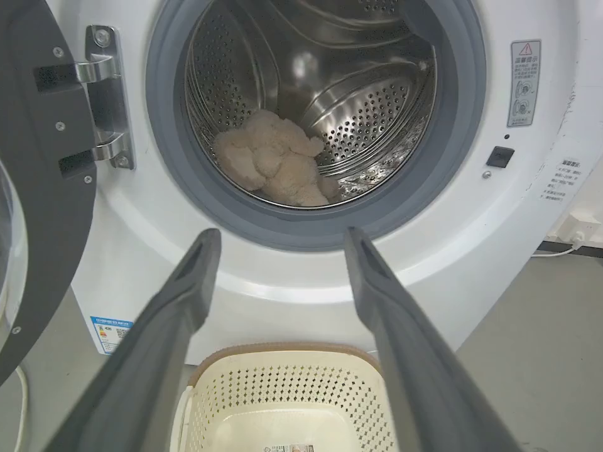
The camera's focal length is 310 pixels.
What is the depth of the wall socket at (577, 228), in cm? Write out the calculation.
Physical size: about 11.0 cm
Endpoints: (568, 242), (588, 214)
Size in the image = sqrt((588 - 568)^2 + (242 - 214)^2) = 34 px
Depth = focal length * physical size / size in the image = 310 * 11.0 / 34 = 100.3 cm
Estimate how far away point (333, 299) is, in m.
0.433
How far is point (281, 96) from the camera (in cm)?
62.7
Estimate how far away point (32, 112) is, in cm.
22.8
